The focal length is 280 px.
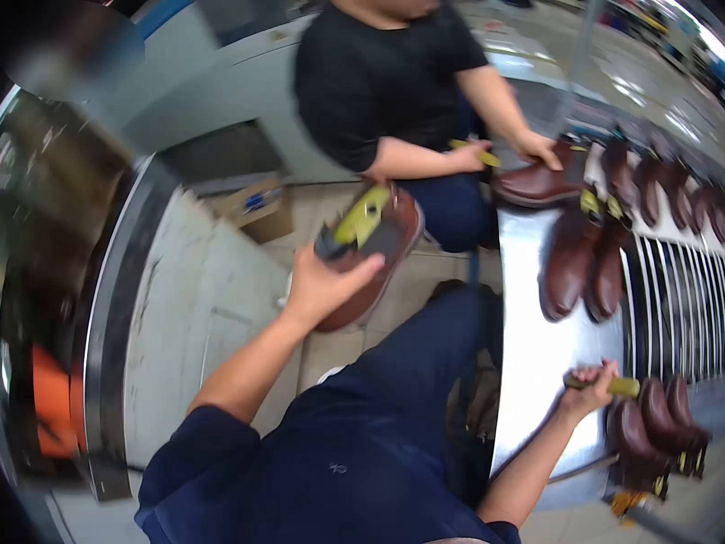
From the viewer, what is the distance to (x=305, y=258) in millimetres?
317

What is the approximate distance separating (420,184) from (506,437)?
0.59 metres

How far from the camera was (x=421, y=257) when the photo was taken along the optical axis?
127.1 centimetres

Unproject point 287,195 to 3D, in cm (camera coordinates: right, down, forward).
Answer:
(-45.5, -45.6, 158.8)

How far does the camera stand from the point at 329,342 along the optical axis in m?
1.26

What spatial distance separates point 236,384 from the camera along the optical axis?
314 mm

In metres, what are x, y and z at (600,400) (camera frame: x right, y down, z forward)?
(0.399, 0.217, 0.300)

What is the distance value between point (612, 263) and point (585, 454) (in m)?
0.41

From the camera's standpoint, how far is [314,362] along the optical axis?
125.1cm

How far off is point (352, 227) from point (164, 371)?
58.2 centimetres

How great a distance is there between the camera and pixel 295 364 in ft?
3.69

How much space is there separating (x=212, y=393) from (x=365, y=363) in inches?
12.55

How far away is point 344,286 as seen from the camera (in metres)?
0.33

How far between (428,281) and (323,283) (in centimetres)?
105.4

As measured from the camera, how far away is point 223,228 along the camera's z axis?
29.08 inches

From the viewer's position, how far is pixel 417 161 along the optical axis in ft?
1.86

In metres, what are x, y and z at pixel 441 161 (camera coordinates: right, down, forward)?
(0.175, -0.253, 0.580)

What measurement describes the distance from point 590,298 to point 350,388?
51.0 cm
